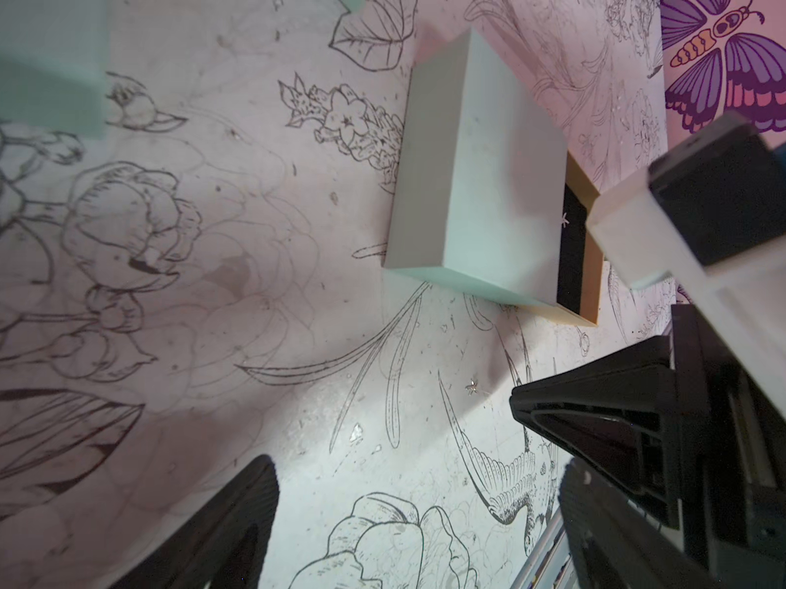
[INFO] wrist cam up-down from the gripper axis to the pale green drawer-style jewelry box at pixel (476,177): up by 65 millimeters
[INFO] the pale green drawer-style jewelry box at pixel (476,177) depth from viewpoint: 134 millimeters
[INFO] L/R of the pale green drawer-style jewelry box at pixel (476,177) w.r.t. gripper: right
